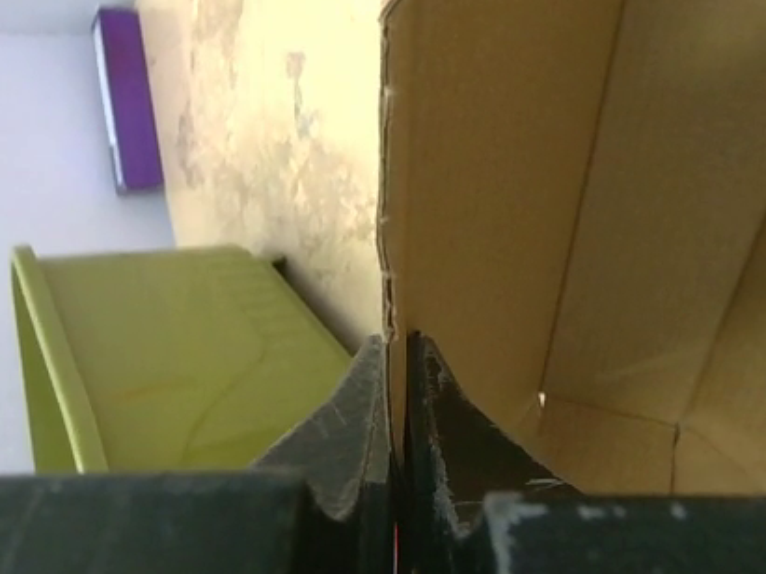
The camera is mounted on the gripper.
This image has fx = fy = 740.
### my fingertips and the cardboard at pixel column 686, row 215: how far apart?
roughly 10.4 centimetres

